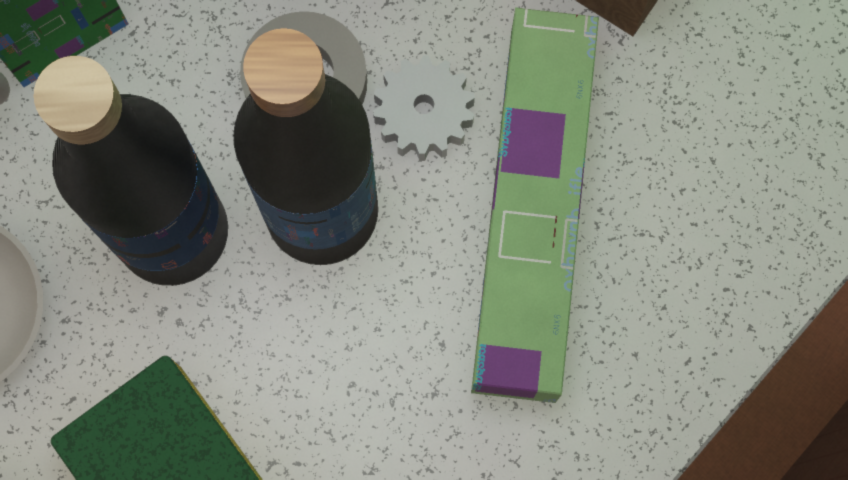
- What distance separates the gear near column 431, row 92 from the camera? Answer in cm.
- 80.1 centimeters
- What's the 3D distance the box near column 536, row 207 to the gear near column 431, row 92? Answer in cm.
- 8.9 centimeters
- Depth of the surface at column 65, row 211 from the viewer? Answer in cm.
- 80.1 centimeters
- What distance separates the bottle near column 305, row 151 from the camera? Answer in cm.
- 63.0 centimeters
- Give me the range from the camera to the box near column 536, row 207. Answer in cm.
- 76.3 centimeters
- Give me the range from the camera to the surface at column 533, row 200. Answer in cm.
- 76.4 centimeters
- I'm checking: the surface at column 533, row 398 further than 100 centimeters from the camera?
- nope
